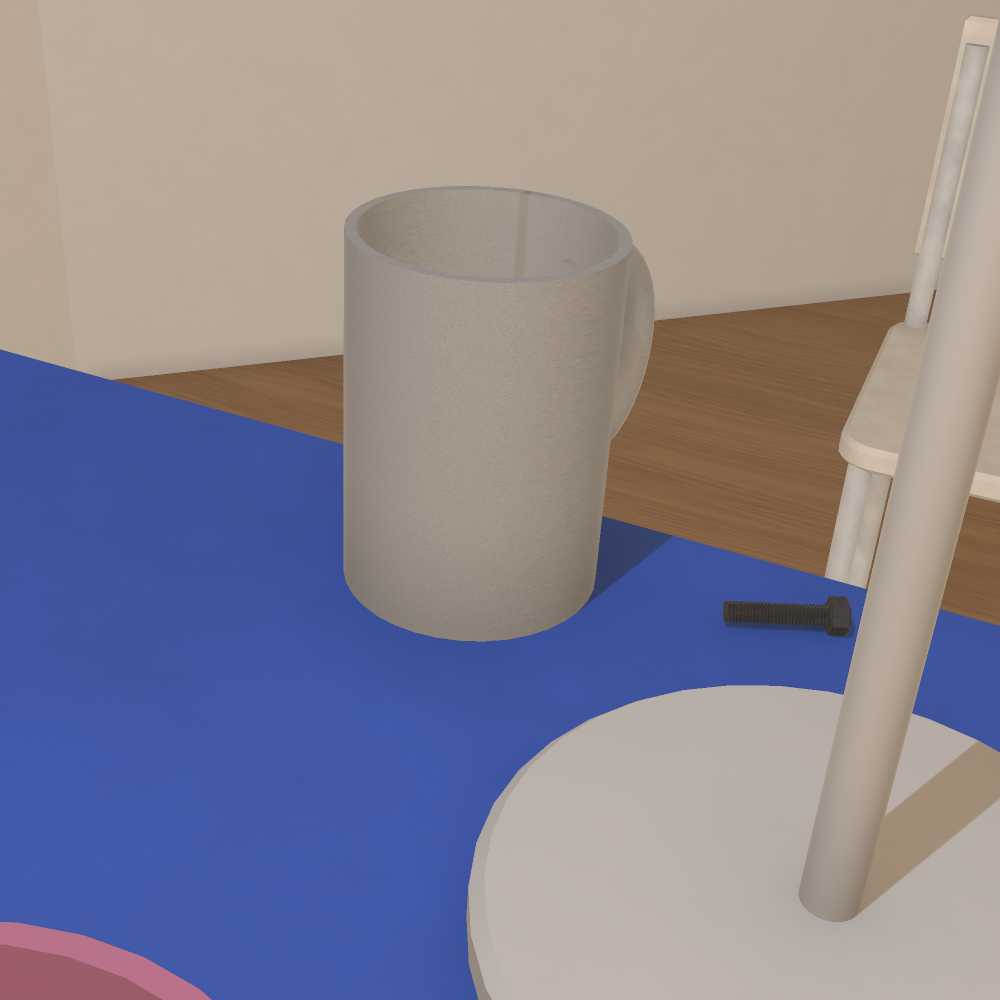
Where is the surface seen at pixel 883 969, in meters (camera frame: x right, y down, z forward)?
(0.072, 0.088, 0.257)

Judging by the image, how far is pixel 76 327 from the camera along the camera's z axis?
2508mm

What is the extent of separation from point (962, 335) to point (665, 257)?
277.6cm

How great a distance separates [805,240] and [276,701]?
287.2 centimetres

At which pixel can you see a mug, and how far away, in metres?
(484,403), 0.329 metres

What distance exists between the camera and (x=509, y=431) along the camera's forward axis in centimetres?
33.4

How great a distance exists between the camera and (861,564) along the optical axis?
78.53 inches

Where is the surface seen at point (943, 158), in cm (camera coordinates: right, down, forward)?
(55.0, -42.3, 170.6)

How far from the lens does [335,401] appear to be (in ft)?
8.395

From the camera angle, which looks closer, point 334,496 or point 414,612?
point 414,612

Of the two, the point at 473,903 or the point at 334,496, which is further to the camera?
the point at 334,496

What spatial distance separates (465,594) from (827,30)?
8.942 feet

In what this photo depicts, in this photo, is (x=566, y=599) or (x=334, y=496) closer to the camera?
(x=566, y=599)

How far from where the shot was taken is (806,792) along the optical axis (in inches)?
11.77

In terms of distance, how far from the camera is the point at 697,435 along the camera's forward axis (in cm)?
252.5

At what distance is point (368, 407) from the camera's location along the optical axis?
34.4 cm

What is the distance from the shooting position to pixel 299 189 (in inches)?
100.11

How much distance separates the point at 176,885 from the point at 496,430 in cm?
12.7
